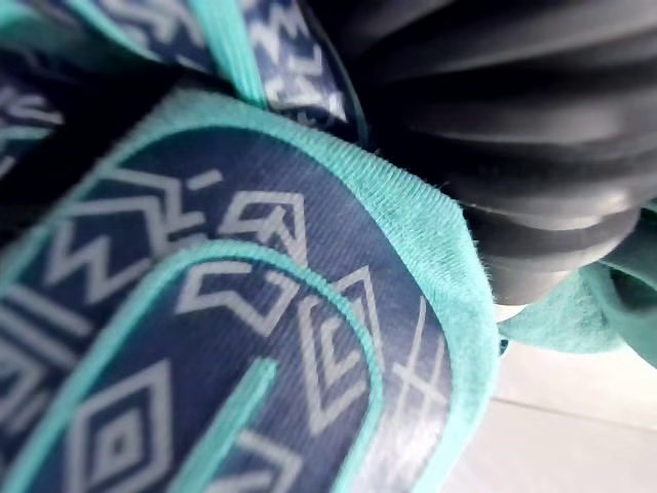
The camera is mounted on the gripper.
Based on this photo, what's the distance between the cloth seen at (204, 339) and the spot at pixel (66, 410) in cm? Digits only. 1.5
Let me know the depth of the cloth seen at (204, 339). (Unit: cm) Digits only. 4.2
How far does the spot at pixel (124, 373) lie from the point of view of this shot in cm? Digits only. 3.7
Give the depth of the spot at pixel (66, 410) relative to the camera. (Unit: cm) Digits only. 3.3
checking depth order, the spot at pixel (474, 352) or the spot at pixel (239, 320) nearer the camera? spot at pixel (239, 320)
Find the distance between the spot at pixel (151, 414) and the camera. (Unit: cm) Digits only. 3.7
